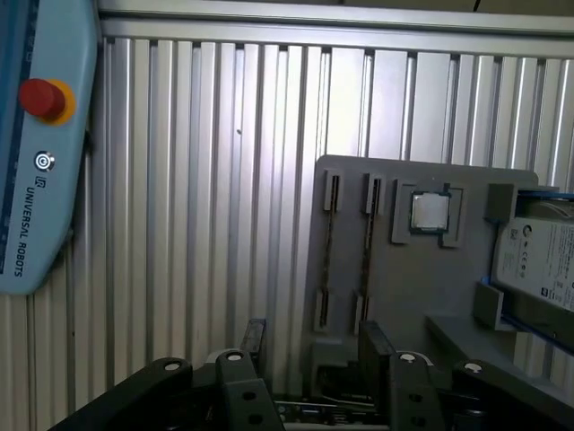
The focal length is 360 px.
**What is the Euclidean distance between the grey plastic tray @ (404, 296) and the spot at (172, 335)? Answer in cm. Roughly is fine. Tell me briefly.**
It comes to 23 cm.

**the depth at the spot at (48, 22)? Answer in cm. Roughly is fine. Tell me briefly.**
It's roughly 28 cm from the lens.

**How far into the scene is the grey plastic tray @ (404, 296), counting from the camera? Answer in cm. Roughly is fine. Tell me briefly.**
About 33 cm.

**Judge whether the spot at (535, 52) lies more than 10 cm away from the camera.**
Yes.

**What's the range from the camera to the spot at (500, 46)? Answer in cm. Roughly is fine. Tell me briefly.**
32 cm or so.

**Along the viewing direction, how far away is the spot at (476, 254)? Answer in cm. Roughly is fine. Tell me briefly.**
About 33 cm from the camera.

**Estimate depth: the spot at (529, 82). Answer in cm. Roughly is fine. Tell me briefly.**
It's 32 cm away.

